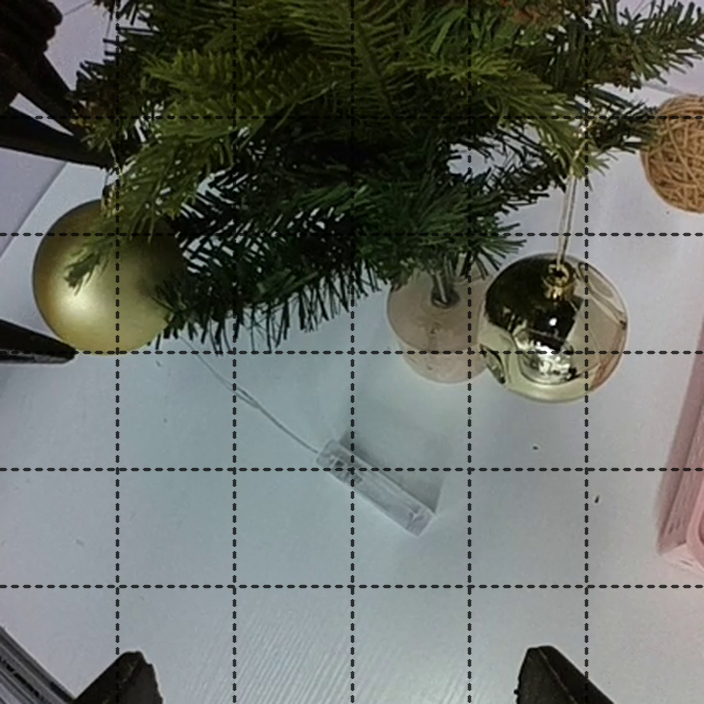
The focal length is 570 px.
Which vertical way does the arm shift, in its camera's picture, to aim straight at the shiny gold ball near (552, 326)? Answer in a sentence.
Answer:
Nudge it up.
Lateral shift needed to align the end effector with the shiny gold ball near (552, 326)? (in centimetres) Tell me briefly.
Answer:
Close to 7.5 cm right.
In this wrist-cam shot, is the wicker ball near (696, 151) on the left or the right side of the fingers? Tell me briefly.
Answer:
Right!
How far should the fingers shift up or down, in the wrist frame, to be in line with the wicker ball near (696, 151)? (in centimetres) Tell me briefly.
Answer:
Roughly 9.5 cm up.
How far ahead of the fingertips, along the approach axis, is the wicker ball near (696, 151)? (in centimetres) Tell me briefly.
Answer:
Estimated 15.9 cm.
